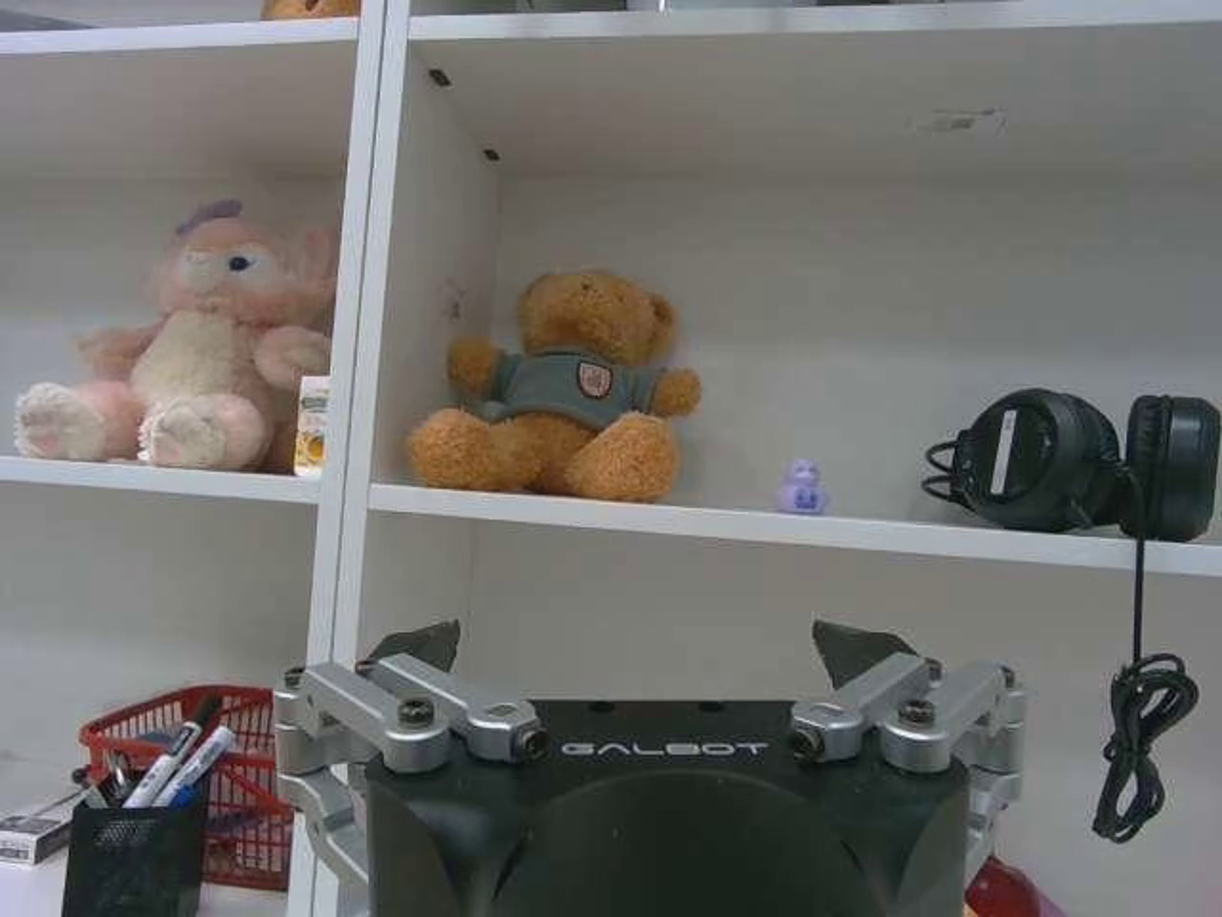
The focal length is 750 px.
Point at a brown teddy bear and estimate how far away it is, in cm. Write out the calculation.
Pixel: (575, 425)
Opposite edges: (449, 374), (700, 393)
Size in the image = sqrt((700 - 449)^2 + (393 - 374)^2) = 252 px
True size: about 22.2 cm
Depth = focal length * true size / size in the image = 750 * 22.2 / 252 = 66.1 cm
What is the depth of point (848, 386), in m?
0.706
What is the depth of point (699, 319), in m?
0.731
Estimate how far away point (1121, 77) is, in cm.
51.7
